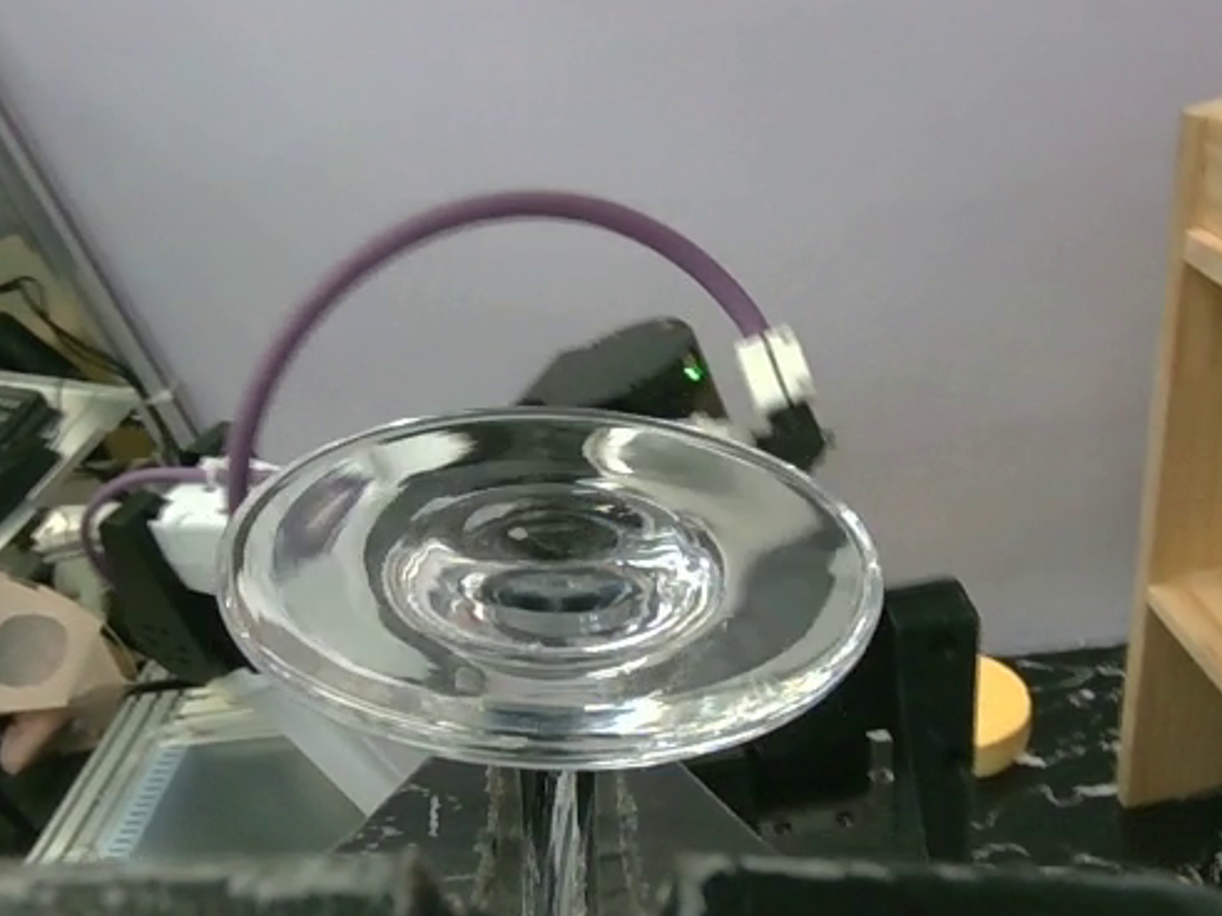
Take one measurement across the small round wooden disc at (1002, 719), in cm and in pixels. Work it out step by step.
Physical span ≈ 8.2 cm
Edges: (1001, 771), (1005, 666)
Span in the image = √((1005 - 1001)² + (771 - 666)²) = 105 px
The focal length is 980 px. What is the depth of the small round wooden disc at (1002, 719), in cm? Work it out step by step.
Depth = focal length × physical span / span in the image = 980 × 8.2 / 105 = 76.5 cm
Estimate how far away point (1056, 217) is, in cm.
64.6
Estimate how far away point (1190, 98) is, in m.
0.592
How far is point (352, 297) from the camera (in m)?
0.747
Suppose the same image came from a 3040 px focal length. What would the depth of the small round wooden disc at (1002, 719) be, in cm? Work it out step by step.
Depth = focal length × physical span / span in the image = 3040 × 8.2 / 105 = 237.4 cm
